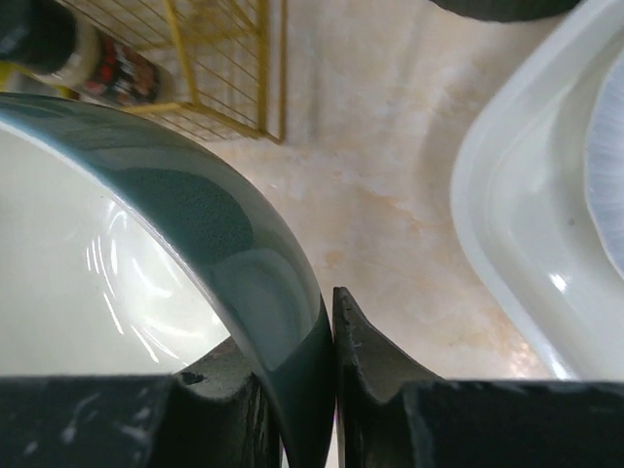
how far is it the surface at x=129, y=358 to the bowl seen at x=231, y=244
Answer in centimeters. ~13 centimeters
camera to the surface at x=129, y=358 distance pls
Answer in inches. ~7 inches
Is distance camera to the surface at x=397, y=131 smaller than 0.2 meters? nope
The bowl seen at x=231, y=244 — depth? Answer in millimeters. ~84 millimeters
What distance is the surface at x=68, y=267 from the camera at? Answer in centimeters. ~17 centimeters
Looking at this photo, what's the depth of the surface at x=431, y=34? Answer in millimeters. ~275 millimeters
